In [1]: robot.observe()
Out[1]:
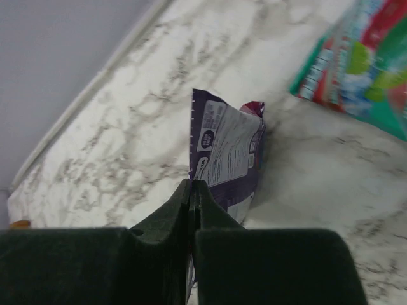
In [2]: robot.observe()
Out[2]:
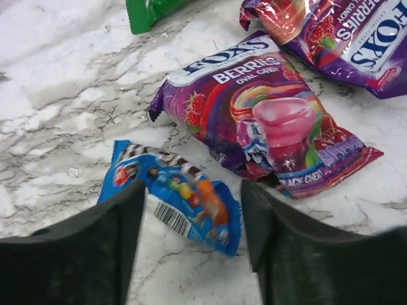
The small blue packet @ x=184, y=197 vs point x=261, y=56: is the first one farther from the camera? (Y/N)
N
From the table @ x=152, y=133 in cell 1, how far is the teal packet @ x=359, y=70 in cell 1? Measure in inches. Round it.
~10 inches
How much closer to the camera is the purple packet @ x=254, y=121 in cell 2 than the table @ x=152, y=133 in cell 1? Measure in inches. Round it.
9 inches
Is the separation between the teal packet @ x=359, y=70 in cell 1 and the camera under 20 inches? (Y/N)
Y
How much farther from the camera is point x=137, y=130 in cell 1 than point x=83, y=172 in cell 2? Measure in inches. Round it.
7 inches
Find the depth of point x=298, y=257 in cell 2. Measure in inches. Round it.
~3 inches
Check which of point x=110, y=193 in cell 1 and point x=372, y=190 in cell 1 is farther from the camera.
Point x=110, y=193 in cell 1
